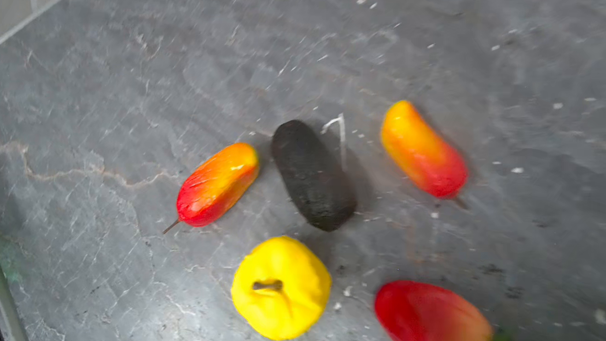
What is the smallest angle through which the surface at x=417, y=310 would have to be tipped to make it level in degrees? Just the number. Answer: 27
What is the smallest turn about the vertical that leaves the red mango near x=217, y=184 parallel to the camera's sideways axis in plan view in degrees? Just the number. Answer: 42
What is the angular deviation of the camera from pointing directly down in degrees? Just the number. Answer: 20
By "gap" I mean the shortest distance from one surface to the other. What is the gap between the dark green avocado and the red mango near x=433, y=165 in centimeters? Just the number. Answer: 4
